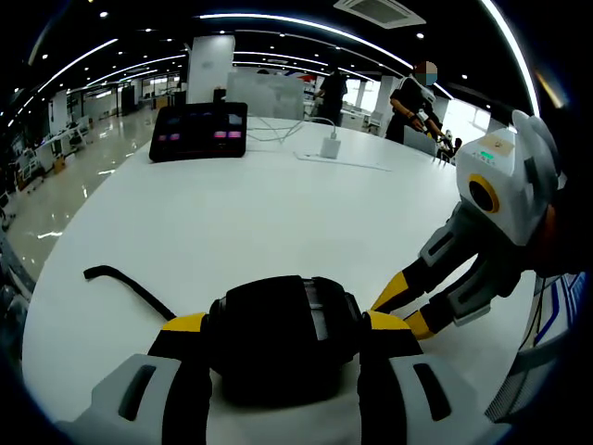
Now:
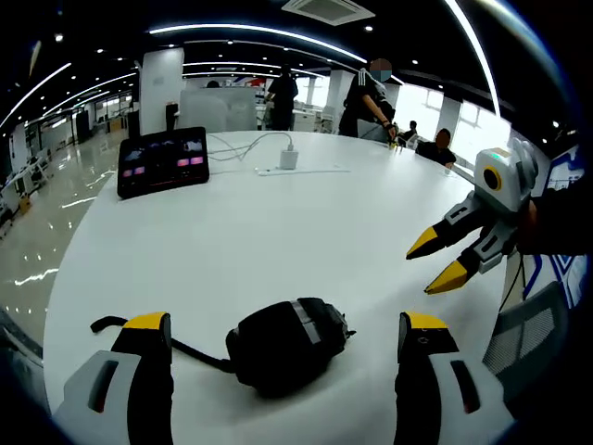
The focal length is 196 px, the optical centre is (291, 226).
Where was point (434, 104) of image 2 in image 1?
[480, 124]
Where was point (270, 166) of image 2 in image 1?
[310, 152]
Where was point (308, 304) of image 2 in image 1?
[322, 286]
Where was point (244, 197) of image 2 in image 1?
[277, 175]
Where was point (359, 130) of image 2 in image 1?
[406, 137]
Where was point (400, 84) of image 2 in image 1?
[449, 99]
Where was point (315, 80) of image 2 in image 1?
[365, 83]
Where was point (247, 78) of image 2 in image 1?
[298, 73]
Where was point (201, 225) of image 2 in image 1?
[226, 195]
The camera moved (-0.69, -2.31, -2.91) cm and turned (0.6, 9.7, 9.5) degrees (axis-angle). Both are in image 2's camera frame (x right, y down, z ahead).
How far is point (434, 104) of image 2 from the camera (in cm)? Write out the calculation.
Same point in image 1: (480, 124)
Lens distortion: too large to triangulate
Depth ≈ 349.9 cm
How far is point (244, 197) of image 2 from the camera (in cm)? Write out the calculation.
Same point in image 1: (277, 175)
Lens distortion: small
Corrected for the turn = (277, 175) rotated by (-0.6, -9.7, -9.5) degrees = (235, 182)
Disparity in y = 182 − 197 = -15 px
Pixels from centre = 182 − 226 = -44 px
Depth = (focal length × move down − pixels from centre × move ahead) ÷ disparity = (196 × (-2.31) − (-44) × (-2.91)) ÷ (-15) = (-452.76 − 128.04) ÷ (-15) = -580.8 ÷ (-15) = 38.7 cm
